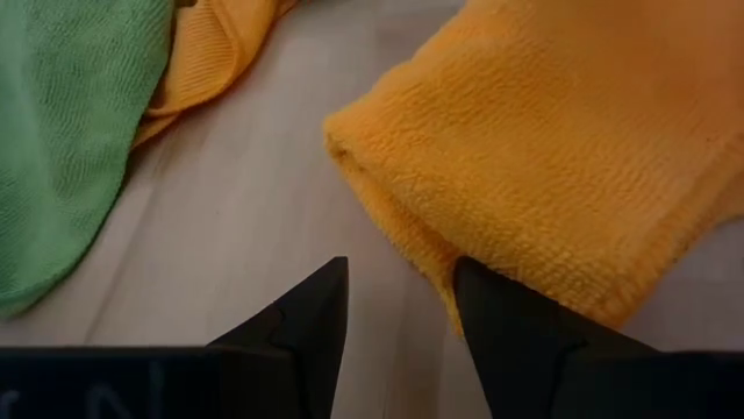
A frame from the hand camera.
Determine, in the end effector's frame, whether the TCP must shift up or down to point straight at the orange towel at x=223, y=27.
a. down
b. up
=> b.
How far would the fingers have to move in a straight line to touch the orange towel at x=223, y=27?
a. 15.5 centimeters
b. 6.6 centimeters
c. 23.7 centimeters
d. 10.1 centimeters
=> a.
